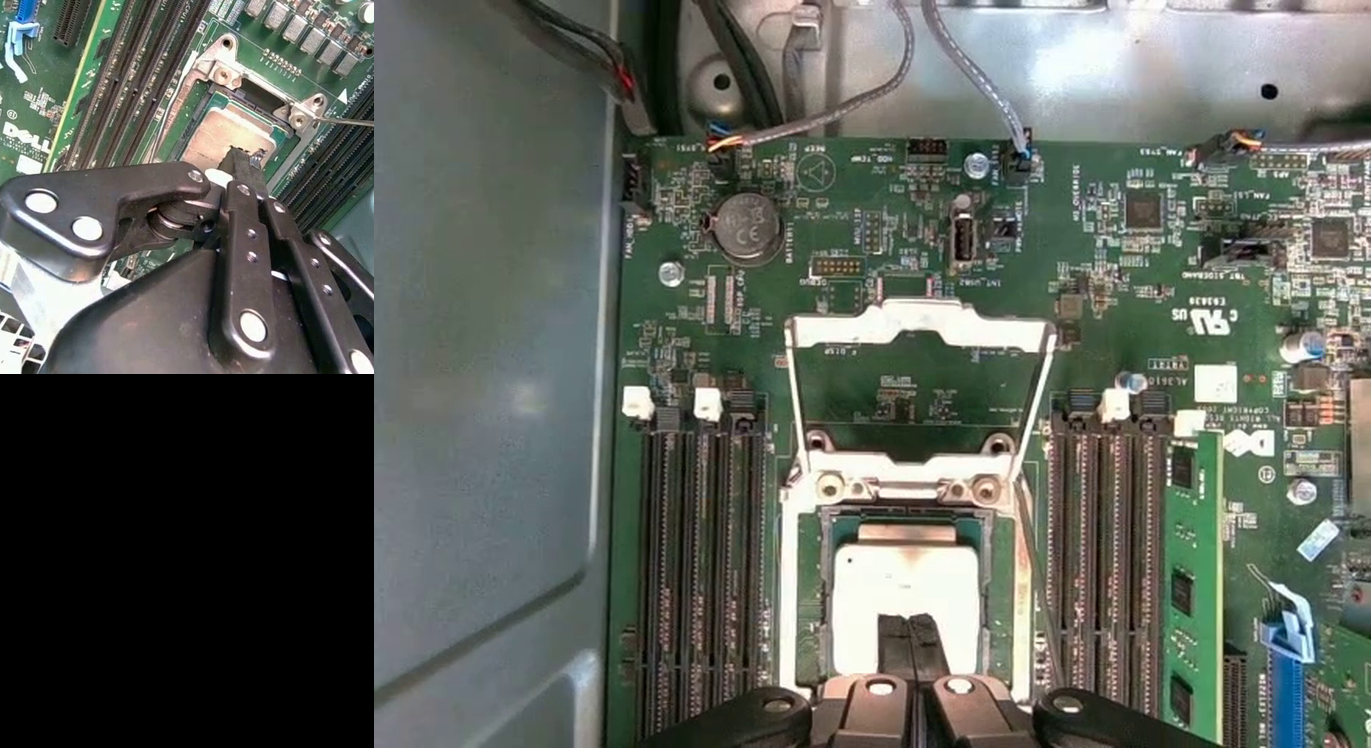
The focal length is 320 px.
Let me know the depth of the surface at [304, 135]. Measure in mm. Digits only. 172
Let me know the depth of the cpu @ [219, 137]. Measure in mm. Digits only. 170
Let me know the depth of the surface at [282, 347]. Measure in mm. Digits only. 67
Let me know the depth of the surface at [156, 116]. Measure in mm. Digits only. 173
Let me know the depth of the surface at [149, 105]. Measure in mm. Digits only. 170
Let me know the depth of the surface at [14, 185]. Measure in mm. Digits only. 72
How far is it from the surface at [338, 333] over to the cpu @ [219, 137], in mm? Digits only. 119
